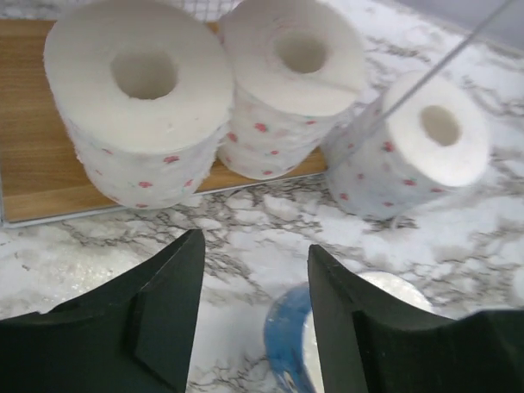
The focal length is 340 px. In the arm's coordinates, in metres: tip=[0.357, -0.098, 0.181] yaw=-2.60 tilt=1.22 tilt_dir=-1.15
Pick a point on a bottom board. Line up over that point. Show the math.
Bottom board: at (46, 183)
Going straight down, the gripper lands at: (205, 289)
Gap right in the picture ≈ -0.137 m
Gap up in the picture ≈ 0.080 m
Picture right, in the arm's axes = (cos(yaw), sin(yaw)) = (cos(-2.60), sin(-2.60)) = (-0.857, -0.516)
Picture up, in the arm's axes = (-sin(yaw), cos(yaw)) = (0.516, -0.857)
Move = gap right × picture right + gap up × picture up = -0.137 × (-0.857, -0.516) + 0.080 × (0.516, -0.857) = (0.159, 0.002) m
New position = tip + move = (0.357, -0.098) + (0.159, 0.002) = (0.516, -0.096) m
Length of the move = √(0.159² + 0.002²) = 0.159 m
Already lined up (within 0.02 m)? 0.159 ≥ 0.02, so no
